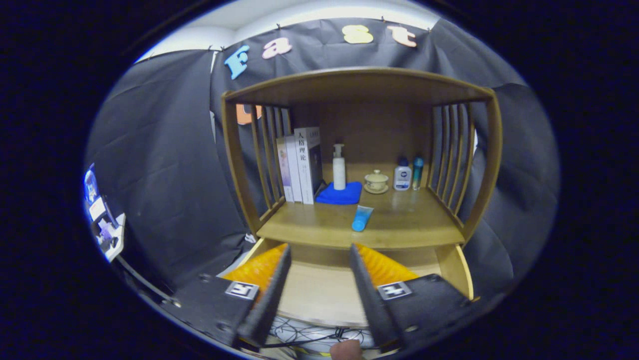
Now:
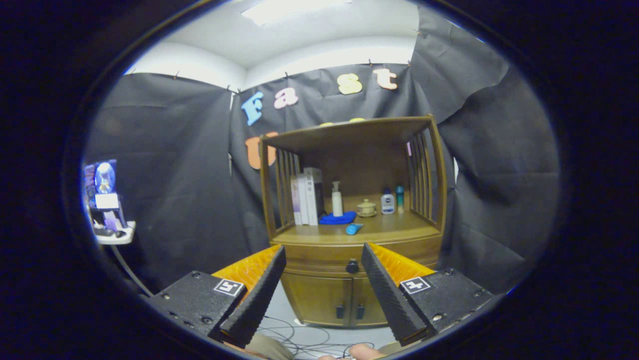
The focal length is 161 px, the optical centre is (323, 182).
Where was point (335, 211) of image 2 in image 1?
[337, 183]
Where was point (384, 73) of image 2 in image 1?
[400, 31]
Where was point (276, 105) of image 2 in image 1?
[265, 55]
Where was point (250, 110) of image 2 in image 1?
[234, 64]
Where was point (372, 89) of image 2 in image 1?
[385, 42]
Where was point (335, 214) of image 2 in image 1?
[336, 187]
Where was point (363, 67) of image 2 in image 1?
[374, 22]
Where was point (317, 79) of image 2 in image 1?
[316, 28]
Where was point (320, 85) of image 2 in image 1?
[320, 34]
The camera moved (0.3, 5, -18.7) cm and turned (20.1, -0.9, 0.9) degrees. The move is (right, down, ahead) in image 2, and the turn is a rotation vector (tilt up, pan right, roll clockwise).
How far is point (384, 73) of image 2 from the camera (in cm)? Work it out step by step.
Same point in image 1: (400, 31)
Lens distortion: too large to triangulate
Estimated depth ≈ 104.8 cm
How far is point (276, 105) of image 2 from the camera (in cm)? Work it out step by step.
Same point in image 1: (265, 55)
Lens distortion: too large to triangulate
Estimated depth ≈ 123.3 cm
